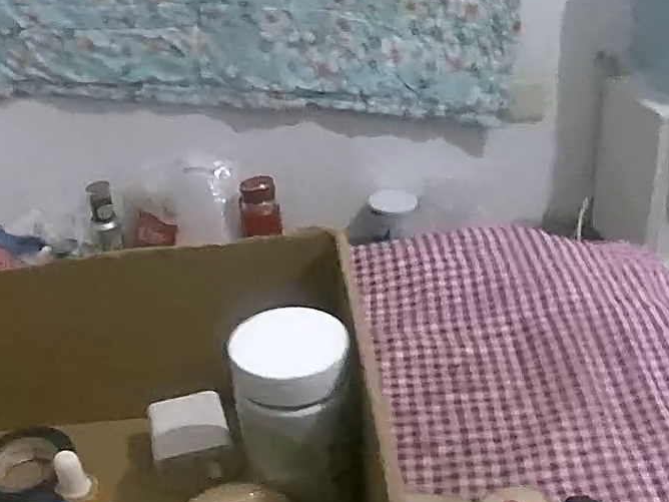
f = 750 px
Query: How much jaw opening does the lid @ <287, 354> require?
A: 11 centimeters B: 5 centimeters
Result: B
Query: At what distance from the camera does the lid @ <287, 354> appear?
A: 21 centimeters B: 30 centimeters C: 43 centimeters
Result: B
